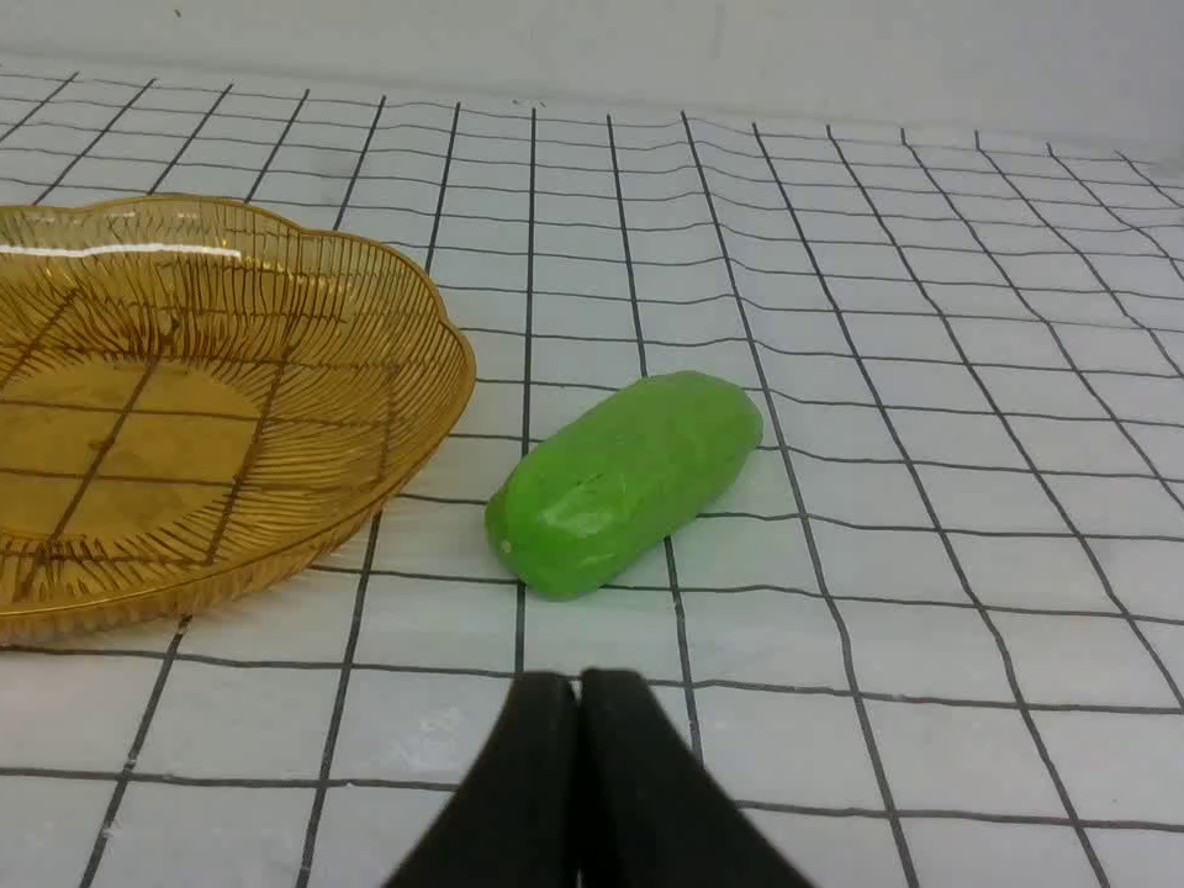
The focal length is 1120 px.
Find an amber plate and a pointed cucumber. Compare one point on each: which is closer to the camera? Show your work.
Amber plate: pixel (104, 402), depth ≈ 40.8 cm
Pointed cucumber: pixel (619, 479), depth ≈ 32.2 cm
Depths: 32.2 < 40.8
Closer to the camera: pointed cucumber
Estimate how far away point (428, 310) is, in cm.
41.5
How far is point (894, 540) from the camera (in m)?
0.376
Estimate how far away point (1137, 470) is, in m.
0.424
